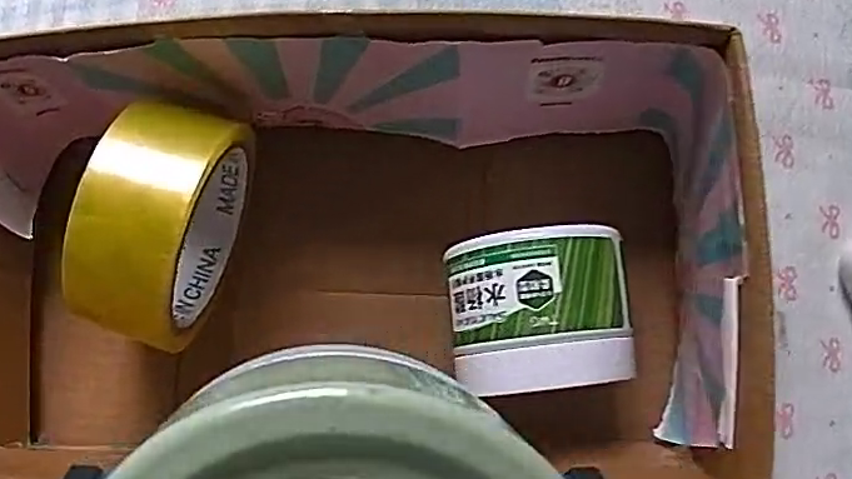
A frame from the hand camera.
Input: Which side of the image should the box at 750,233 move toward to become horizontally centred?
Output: left
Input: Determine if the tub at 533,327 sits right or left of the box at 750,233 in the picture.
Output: left
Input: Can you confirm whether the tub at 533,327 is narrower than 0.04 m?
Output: no
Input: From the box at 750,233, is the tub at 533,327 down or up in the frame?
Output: down
